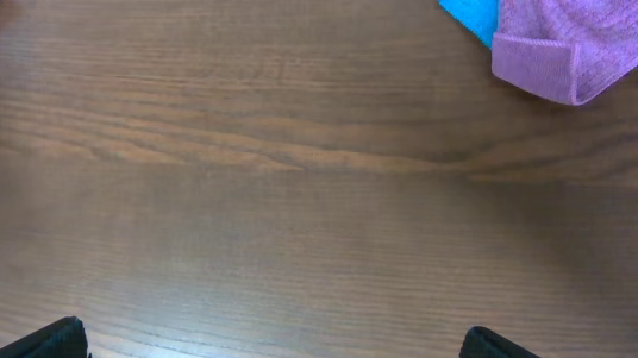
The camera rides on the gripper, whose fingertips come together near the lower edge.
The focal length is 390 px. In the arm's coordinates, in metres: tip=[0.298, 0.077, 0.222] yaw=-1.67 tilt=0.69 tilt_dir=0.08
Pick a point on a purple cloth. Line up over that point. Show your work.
Purple cloth: pixel (569, 43)
Spot straight below the gripper: (312, 322)
Offset right in the image ≈ 0.207 m
Offset up in the image ≈ 0.216 m
Image right, in the arm's axes = (cos(yaw), sin(yaw)) = (cos(-1.67), sin(-1.67)) = (-0.099, -0.995)
Image up, in the arm's axes = (-sin(yaw), cos(yaw)) = (0.995, -0.099)
Move = offset right · image right + offset up · image up = 0.207 · (-0.099, -0.995) + 0.216 · (0.995, -0.099) = (0.194, -0.227) m
New position = tip + move = (0.298, 0.077) + (0.194, -0.227) = (0.492, -0.150) m
Length of the move = √(0.194² + (-0.227)²) = 0.299 m
Already lined up (within 0.02 m)? 0.299 ≥ 0.02, so no
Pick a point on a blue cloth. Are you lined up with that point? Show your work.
Blue cloth: pixel (480, 24)
Spot straight below the gripper: (312, 322)
Offset right in the image ≈ 0.155 m
Offset up in the image ≈ 0.262 m
Image right, in the arm's axes = (cos(yaw), sin(yaw)) = (cos(-1.67), sin(-1.67)) = (-0.099, -0.995)
Image up, in the arm's axes = (-sin(yaw), cos(yaw)) = (0.995, -0.099)
Move = offset right · image right + offset up · image up = 0.155 · (-0.099, -0.995) + 0.262 · (0.995, -0.099) = (0.245, -0.180) m
New position = tip + move = (0.298, 0.077) + (0.245, -0.180) = (0.543, -0.103) m
Length of the move = √(0.245² + (-0.180)²) = 0.304 m
Lined up (within 0.02 m)? 0.304 ≥ 0.02, so no
